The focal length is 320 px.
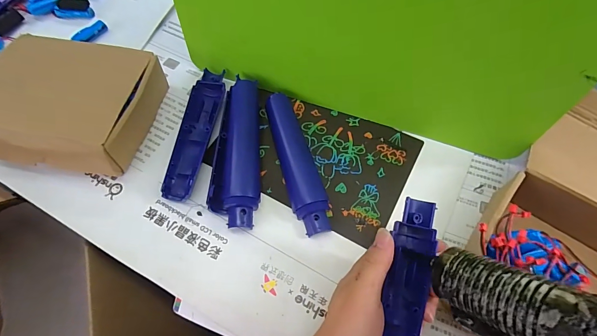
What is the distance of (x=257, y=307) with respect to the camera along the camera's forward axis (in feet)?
0.974

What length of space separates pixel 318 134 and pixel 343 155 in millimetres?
40

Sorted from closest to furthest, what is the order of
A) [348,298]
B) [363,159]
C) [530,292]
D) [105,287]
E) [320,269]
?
[530,292], [348,298], [320,269], [363,159], [105,287]

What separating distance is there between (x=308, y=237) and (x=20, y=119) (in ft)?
1.033

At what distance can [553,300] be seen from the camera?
0.166 metres

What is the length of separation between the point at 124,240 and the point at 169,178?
75 millimetres

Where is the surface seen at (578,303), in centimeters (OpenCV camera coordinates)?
(13.7, 6.6, 15.8)

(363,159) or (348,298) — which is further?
(363,159)

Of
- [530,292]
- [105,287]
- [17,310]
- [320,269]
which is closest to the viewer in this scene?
[530,292]

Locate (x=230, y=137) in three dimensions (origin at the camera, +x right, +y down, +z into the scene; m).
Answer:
(-0.073, -0.033, 0.351)

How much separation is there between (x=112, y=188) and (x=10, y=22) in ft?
0.977

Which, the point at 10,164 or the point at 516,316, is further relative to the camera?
the point at 10,164

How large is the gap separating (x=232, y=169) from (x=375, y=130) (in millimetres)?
171

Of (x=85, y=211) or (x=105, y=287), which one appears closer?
(x=85, y=211)

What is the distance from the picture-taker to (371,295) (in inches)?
9.14

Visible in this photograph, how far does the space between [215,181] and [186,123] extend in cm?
8.8

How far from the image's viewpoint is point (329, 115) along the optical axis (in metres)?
0.391

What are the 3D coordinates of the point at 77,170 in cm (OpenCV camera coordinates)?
(-23.8, 0.3, 34.8)

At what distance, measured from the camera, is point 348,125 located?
15.10 inches

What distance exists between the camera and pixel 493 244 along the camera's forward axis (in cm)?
26.6

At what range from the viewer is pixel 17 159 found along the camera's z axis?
32.9cm

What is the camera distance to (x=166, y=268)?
1.031 feet

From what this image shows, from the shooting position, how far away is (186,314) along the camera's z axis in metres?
0.302
